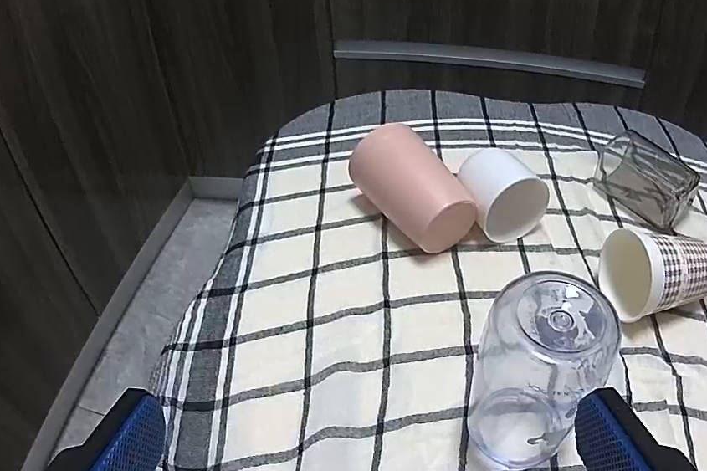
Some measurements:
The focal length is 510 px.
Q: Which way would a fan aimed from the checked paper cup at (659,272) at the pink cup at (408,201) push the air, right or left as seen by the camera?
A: Left
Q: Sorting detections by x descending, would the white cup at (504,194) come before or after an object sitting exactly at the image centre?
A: Before
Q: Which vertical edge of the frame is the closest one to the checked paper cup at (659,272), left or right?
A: Right
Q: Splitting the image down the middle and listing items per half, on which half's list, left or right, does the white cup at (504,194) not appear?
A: Left
